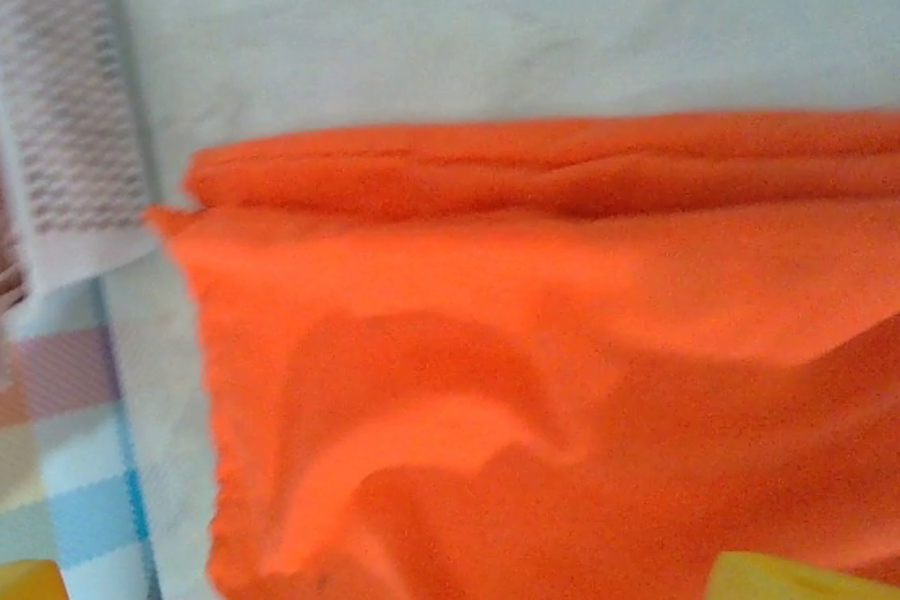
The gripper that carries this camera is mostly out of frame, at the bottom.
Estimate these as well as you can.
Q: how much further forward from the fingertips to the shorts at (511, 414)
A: 13.2 centimeters.
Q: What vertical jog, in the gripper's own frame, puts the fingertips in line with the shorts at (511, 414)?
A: 5.2 centimeters down.
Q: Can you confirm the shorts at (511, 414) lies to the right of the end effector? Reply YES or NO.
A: YES.
